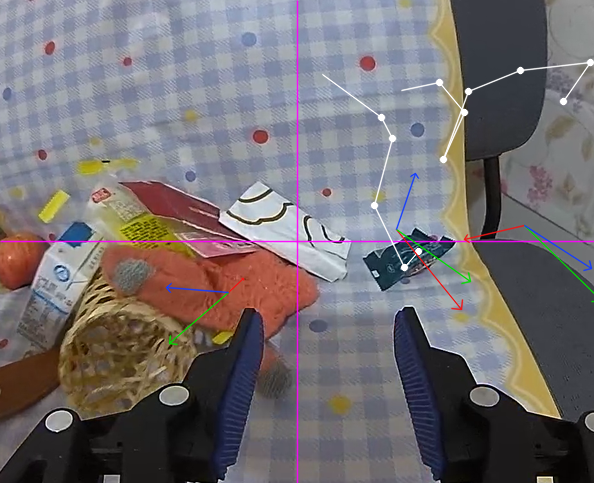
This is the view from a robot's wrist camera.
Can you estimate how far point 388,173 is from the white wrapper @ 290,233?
12.3 centimeters
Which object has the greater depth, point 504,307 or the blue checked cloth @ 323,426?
point 504,307
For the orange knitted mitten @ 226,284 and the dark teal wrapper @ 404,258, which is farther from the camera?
the dark teal wrapper
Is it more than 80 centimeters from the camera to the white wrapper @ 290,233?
no
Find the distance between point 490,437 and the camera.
6.0 centimeters
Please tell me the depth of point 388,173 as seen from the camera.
40.4 centimeters
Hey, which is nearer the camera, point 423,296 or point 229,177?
point 423,296
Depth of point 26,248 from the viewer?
40.3 centimeters
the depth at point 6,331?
33.7 centimeters
